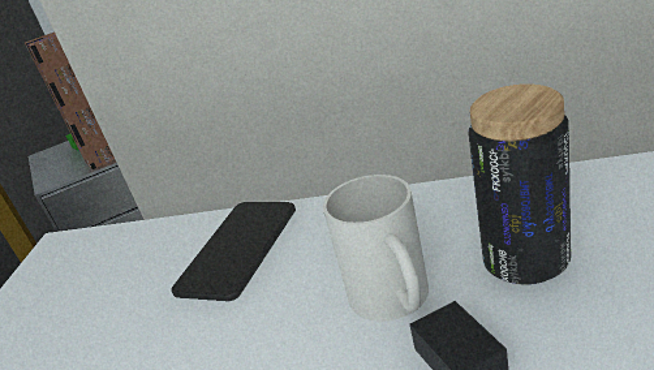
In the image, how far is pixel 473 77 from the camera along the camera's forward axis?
874 mm

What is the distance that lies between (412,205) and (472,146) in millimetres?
64

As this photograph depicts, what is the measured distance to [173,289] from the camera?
2.036 feet

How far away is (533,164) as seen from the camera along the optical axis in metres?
0.46

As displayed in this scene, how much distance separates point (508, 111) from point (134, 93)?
643mm

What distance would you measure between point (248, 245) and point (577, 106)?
1.681 feet

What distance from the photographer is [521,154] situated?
45.4 cm

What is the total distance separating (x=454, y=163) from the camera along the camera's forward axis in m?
0.95

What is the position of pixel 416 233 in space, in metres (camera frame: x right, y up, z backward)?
(0.072, -0.040, -0.507)

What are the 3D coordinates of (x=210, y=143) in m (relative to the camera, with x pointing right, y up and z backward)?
(-0.177, 0.062, -0.978)

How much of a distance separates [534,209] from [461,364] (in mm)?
133

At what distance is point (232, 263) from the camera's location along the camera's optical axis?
0.64 metres

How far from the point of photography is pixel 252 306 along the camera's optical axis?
583 mm

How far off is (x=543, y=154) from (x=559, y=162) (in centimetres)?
1.9

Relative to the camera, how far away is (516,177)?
18.33 inches

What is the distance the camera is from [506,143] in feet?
1.50

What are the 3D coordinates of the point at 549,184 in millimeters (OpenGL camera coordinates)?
(166, 0, -469)
